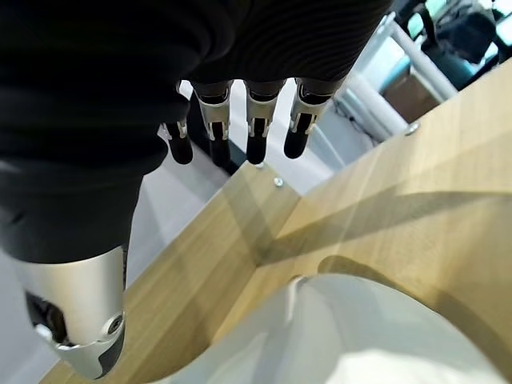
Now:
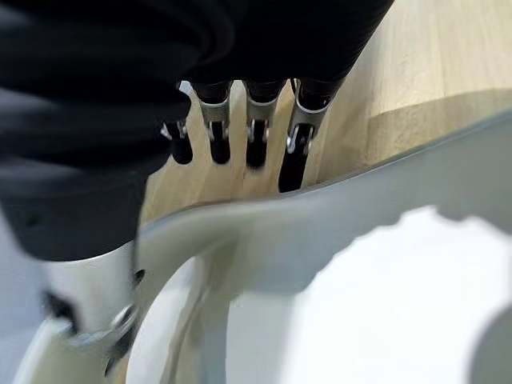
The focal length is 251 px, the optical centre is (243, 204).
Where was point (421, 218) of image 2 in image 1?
out of view
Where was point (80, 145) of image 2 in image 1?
on the gripper
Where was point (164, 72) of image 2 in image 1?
on the gripper
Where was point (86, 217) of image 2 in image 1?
on the gripper
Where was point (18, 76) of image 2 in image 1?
on the gripper
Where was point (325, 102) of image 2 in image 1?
on the gripper
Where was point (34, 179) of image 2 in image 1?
on the gripper
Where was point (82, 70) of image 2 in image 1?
on the gripper
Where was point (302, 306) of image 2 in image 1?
out of view
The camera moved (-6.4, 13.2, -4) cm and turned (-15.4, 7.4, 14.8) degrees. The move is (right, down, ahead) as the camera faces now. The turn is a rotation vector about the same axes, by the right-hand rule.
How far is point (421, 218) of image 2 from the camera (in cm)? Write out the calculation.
Same point in image 1: out of view, so can't triangulate
Depth ≈ 15.6 cm
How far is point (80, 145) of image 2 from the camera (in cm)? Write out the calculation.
Same point in image 1: it moves with the camera, so can't triangulate
Depth ≈ 5.2 cm
